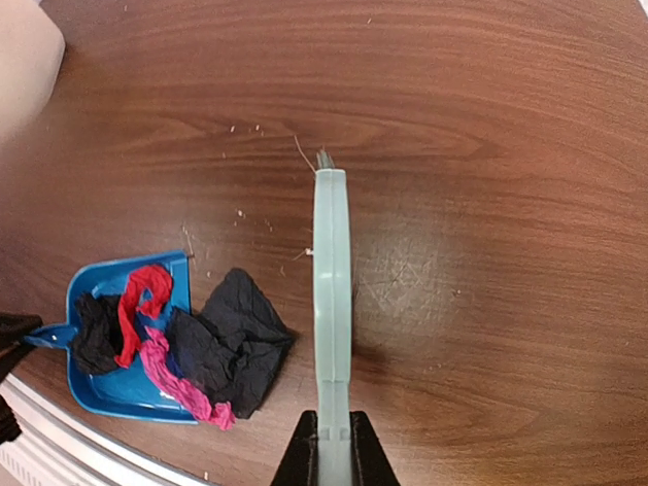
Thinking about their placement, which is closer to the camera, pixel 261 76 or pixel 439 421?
pixel 439 421

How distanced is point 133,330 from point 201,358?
0.059 metres

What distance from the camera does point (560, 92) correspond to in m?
0.235

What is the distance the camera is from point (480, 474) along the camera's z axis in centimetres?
18.3

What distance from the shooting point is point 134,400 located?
22.8cm

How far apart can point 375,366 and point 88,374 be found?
0.751 ft

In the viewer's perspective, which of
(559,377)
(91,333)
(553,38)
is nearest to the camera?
(559,377)

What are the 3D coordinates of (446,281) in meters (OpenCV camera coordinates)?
(0.080, 0.025, 0.218)

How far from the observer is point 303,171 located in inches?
9.88

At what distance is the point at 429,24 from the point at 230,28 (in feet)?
0.648

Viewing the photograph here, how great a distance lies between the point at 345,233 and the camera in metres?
0.095

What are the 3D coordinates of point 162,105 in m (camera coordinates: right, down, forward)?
(-0.155, -0.131, 0.292)

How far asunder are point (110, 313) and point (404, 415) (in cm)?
22.3

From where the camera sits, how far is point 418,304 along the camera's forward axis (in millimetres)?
217

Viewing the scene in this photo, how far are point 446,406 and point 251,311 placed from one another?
0.143 m

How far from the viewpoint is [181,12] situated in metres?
0.328

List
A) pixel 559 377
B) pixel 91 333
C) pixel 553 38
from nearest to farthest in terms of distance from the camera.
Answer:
pixel 559 377 → pixel 91 333 → pixel 553 38

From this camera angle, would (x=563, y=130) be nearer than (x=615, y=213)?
No

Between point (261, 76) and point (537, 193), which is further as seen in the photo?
point (261, 76)

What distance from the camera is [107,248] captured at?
264 millimetres

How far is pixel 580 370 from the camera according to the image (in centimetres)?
18.7

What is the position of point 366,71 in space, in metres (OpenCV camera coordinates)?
(0.035, -0.142, 0.264)

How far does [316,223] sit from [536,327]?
18.7 cm
